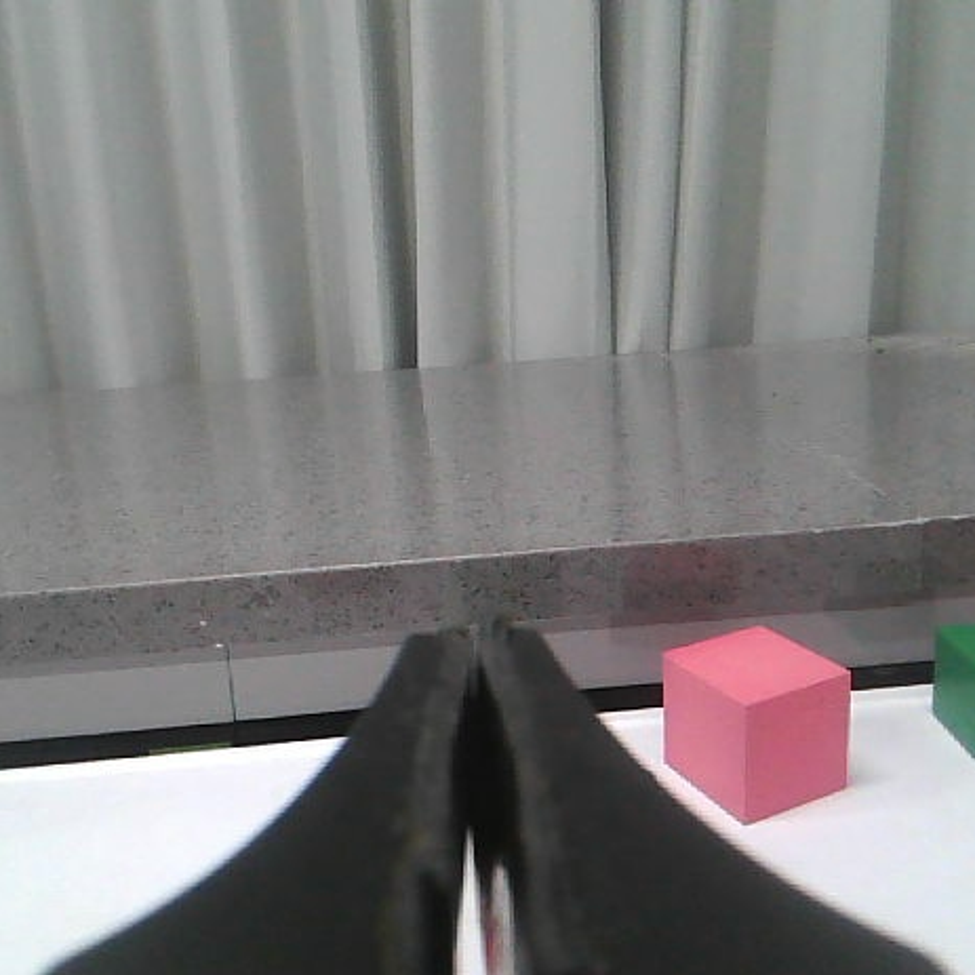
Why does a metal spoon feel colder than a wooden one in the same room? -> Metal conducts heat away from your hand faster than wood does.
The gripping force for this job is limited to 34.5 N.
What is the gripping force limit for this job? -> The gripping force is limited to 34.5 N.
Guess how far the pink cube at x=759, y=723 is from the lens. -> roughly 44.8 cm
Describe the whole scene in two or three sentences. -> A dark gripper reaches in from the bottom over a white surface, with a pink cube and part of a green block to the right. Behind the white surface is a speckled grey stone ledge, and pale grey curtains hang at the back.
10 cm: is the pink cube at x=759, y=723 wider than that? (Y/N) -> N
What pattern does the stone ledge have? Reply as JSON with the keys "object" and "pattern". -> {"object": "stone ledge", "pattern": "speckled"}
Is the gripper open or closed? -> Closed, or nearly so.
